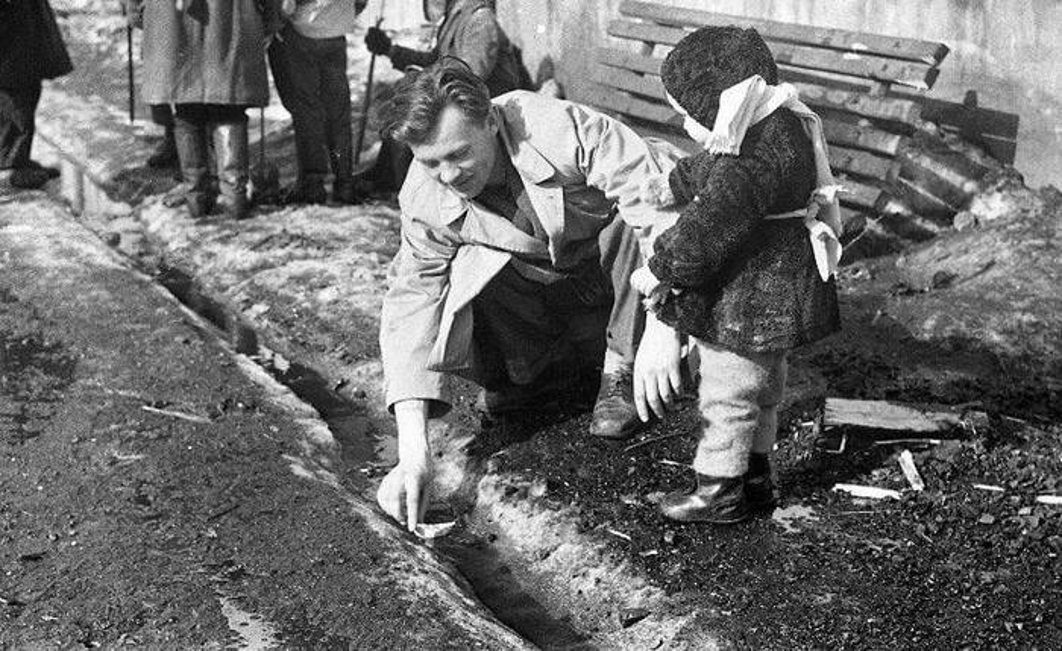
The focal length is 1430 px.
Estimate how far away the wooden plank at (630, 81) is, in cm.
818.8
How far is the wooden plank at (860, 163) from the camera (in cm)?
686.7
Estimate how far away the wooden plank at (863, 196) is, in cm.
682.0
